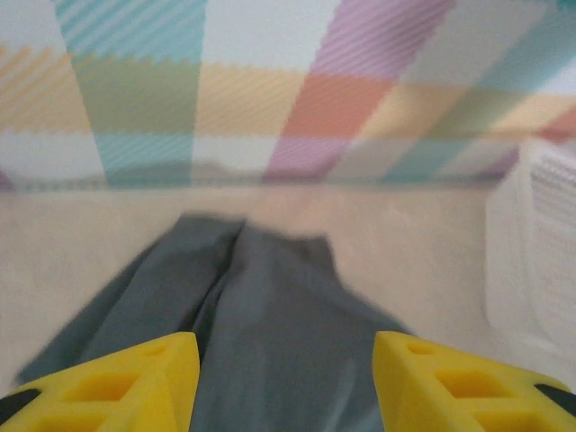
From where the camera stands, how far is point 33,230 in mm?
334

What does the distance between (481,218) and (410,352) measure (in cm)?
49.9

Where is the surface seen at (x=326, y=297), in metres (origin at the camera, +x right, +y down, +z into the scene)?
(0.047, 0.087, 0.385)

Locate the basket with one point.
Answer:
(540, 244)

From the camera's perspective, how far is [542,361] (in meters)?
0.43

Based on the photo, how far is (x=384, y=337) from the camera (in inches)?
3.38

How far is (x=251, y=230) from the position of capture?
0.40 m

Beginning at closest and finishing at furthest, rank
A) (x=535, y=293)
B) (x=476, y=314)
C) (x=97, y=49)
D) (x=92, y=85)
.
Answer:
(x=97, y=49), (x=92, y=85), (x=535, y=293), (x=476, y=314)

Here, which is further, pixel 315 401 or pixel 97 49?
pixel 315 401

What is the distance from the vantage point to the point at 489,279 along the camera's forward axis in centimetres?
44.8

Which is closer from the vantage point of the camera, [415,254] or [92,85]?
[92,85]

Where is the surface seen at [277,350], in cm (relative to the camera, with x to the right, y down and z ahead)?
(-0.5, 12.8, 34.0)

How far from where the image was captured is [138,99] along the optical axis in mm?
283

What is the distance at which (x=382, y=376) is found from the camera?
87 mm

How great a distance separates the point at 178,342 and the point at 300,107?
28.3 centimetres

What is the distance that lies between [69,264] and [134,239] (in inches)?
2.41

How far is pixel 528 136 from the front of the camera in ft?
1.52

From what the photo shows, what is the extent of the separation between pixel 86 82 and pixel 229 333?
0.796 feet
